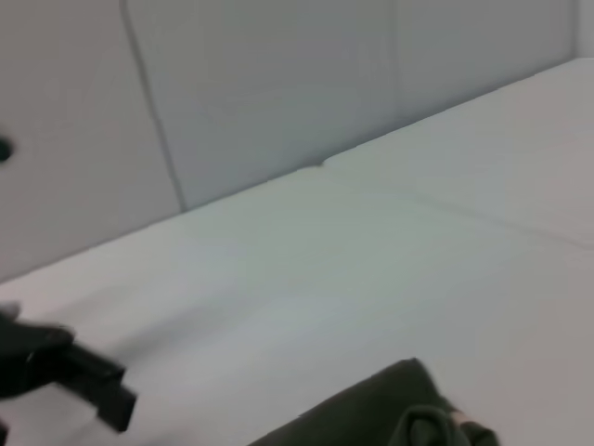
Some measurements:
Estimate depth: point column 17, row 242.
A: 145.2 centimetres B: 70.0 centimetres
=> B
Which one is farther, camera-wise: point column 568, row 101 or point column 268, row 265?
A: point column 568, row 101 B: point column 268, row 265
=> A
Is point column 317, row 238 more remote from the camera than point column 358, row 43?
A: No B: Yes
=> A
depth of point column 493, row 190
A: 62.4 centimetres B: 91.6 centimetres C: 28.9 centimetres D: 42.5 centimetres
=> A
Camera-to-point column 270, row 58 range?
A: 51.4 centimetres B: 33.5 centimetres C: 21.9 centimetres D: 78.8 centimetres
=> D
How far is point column 17, row 242 away from point column 493, row 190?
A: 100.7 centimetres B: 177.8 centimetres C: 313.8 centimetres D: 57.1 centimetres
=> D
